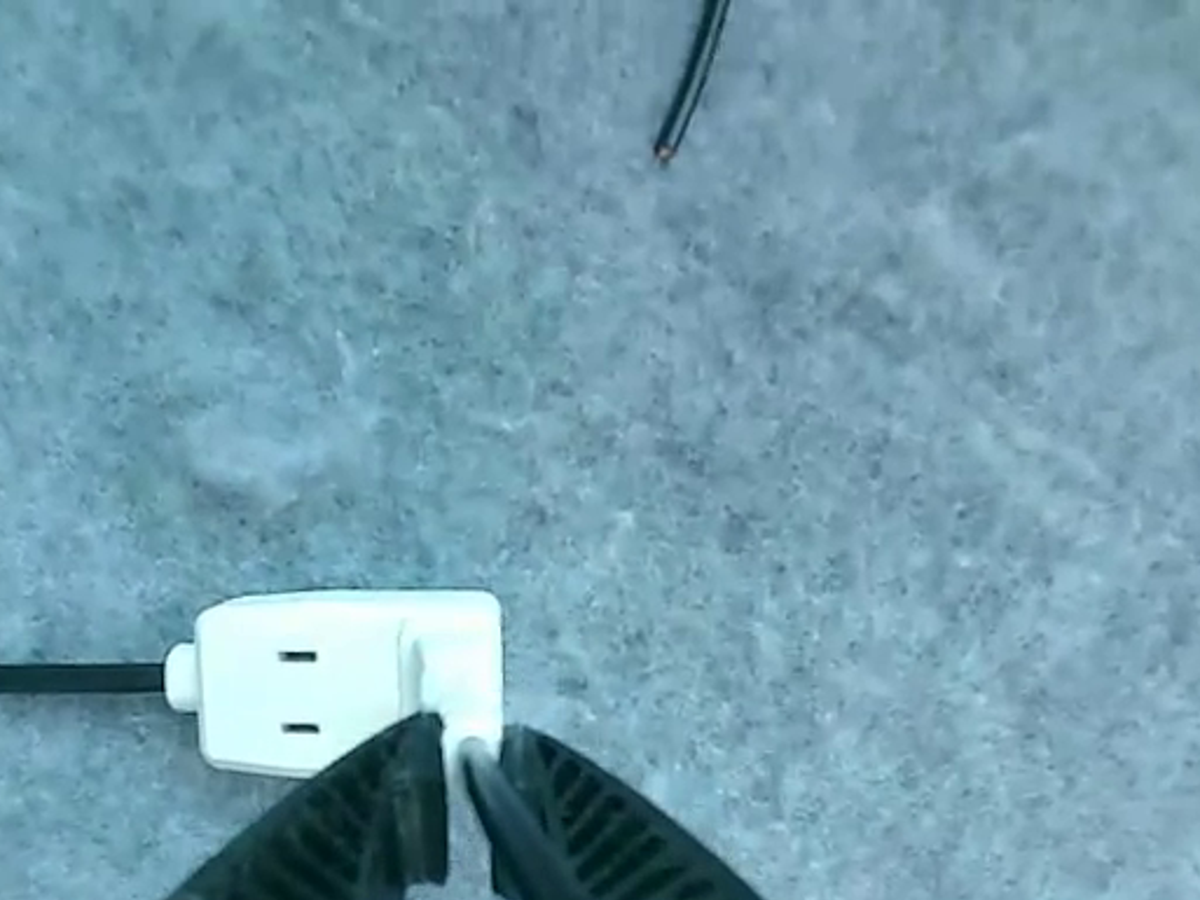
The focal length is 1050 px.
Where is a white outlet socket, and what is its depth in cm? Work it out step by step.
Position in the image: (302, 679)
Endpoints: (167, 693), (501, 671)
Apparent span = √((501 - 167)² + (693 - 671)²) = 335 px
Real span ≈ 5.8 cm
Distance from the camera = focal length × real span / apparent span = 1050 × 5.8 / 335 = 18.2 cm
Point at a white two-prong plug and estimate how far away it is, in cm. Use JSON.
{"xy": [454, 646], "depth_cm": 16.8}
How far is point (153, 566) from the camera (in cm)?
18.9
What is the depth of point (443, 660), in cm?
16.6
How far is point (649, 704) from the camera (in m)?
0.187
